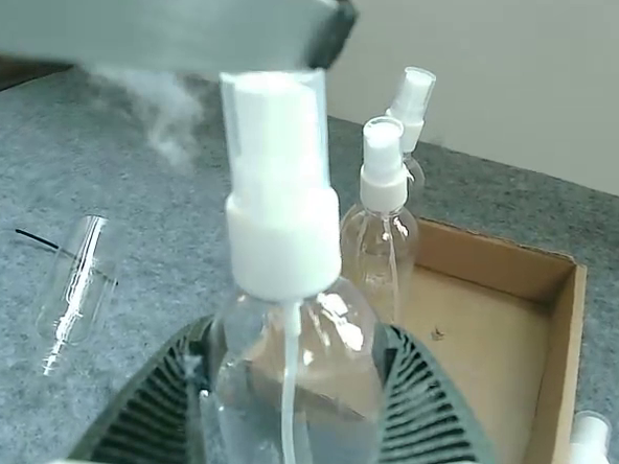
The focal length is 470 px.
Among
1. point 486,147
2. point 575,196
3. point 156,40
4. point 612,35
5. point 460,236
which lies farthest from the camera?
point 486,147

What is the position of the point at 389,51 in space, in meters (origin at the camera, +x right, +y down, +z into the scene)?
(0.078, -0.176, 0.463)

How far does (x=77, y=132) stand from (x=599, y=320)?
51.9 cm

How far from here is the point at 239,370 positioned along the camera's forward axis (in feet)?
0.35

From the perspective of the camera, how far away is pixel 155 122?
534 mm

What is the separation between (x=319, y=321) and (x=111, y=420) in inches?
1.75

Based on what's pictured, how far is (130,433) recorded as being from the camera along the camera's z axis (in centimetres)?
8.3

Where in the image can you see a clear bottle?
[73, 287]

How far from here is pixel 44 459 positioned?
24.0 cm

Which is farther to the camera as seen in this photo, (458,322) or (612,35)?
(612,35)

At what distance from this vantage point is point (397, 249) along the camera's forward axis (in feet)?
0.80

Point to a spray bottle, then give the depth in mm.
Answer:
(313,400), 104 mm

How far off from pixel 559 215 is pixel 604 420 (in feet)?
0.62

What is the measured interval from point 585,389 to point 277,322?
9.54 inches

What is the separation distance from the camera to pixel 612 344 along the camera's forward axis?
0.29 meters

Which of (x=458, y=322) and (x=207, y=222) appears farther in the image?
(x=207, y=222)

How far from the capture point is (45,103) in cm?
58.0

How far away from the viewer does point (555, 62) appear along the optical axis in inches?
15.23

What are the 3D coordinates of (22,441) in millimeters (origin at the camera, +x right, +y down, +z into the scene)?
(-151, 110, 247)
